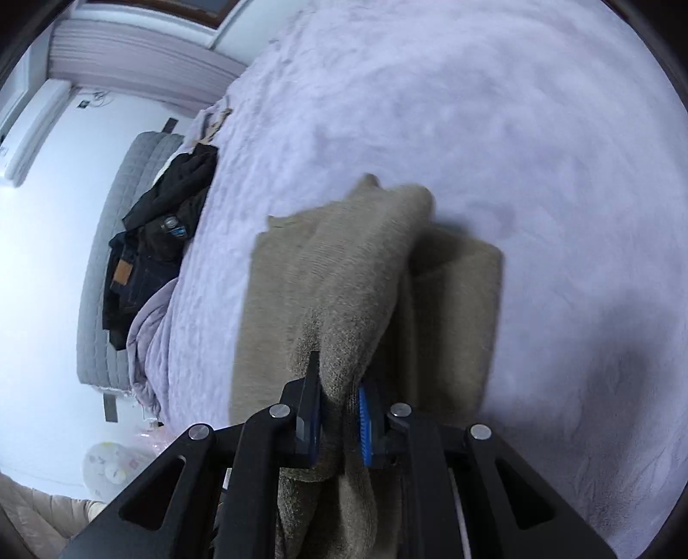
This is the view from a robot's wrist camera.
Work out how far the bed at (516, 129) is from the camera's viewpoint. Give it in cm. Round it. Leave out the unit. Answer: 12
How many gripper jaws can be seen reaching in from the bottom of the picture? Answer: Two
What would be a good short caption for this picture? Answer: Gripper pinching brownish fabric on a bed
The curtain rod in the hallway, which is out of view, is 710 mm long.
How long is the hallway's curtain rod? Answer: 710 mm
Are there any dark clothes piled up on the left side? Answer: Yes, there are
Give me the depth of pixel (164, 100). Give it in cm. Round it. Leave out the unit. Answer: 135
